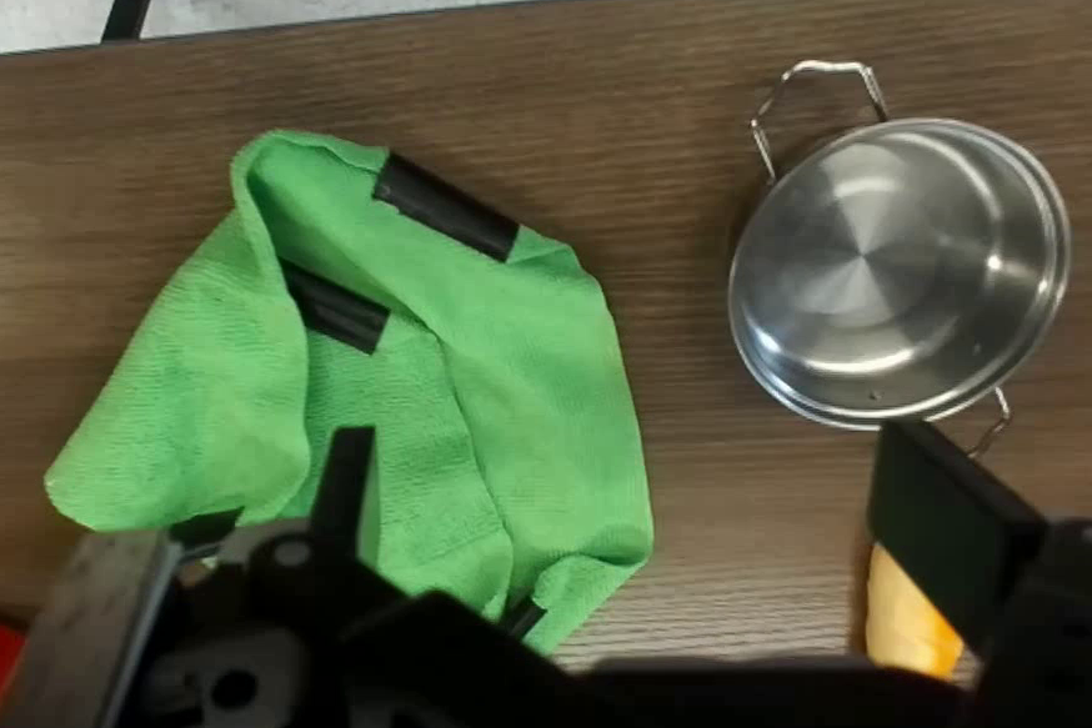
Which way should the camera turn, right or left, for the silver pot at (900,266) to leave the frame before whatever is at the centre of the current view does?
left
Would turning the camera left swing it away from or toward the silver pot at (900,266)?
away from
